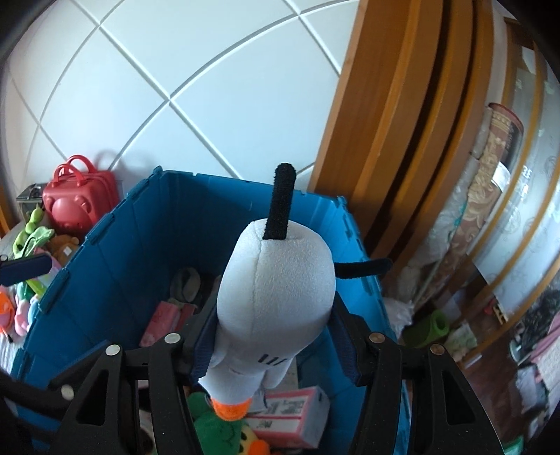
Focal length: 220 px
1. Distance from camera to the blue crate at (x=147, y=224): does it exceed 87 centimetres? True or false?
False.
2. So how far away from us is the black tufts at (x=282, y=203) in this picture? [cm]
9.1 centimetres.
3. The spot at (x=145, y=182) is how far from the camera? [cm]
32.8 centimetres.
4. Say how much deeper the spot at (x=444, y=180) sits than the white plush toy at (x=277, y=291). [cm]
42.7 centimetres.
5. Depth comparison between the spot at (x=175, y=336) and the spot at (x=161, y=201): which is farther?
The spot at (x=161, y=201).
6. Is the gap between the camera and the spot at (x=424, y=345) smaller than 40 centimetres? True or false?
False.
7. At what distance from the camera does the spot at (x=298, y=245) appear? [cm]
9.2 centimetres.
